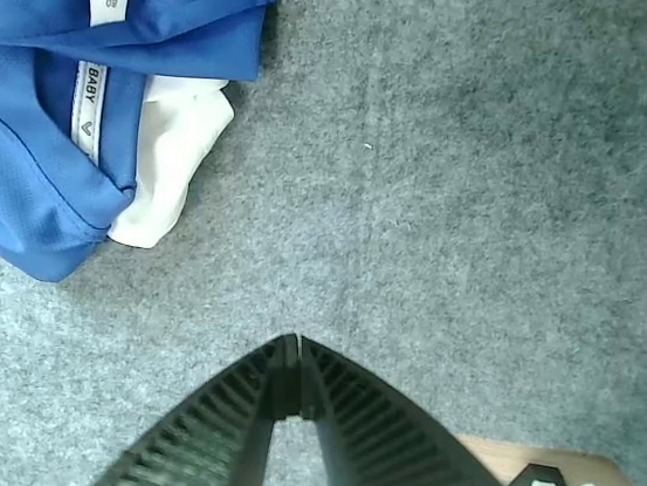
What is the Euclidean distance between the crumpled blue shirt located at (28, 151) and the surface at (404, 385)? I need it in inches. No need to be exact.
roughly 7 inches

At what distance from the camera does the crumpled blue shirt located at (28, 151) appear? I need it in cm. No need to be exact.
roughly 21 centimetres

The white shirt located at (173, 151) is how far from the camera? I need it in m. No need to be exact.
roughly 0.22 metres

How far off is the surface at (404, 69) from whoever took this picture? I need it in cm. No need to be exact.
roughly 23 centimetres

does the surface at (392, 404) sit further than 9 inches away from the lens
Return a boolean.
false

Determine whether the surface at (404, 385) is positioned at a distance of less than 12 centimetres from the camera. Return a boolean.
false

